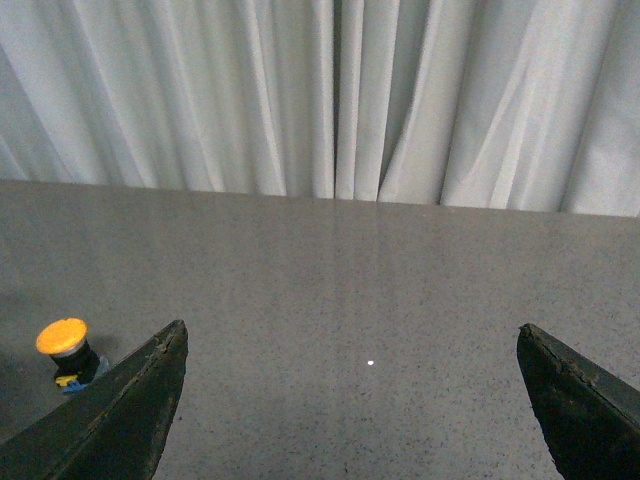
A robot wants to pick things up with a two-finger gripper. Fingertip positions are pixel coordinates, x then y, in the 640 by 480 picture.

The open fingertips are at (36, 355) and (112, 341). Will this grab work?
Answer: Yes

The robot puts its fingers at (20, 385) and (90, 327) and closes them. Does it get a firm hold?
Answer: Yes

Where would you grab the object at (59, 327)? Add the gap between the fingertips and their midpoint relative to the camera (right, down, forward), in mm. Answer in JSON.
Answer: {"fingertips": [[34, 377], [108, 340]], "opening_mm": 61, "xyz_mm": [-219, 101, 351]}

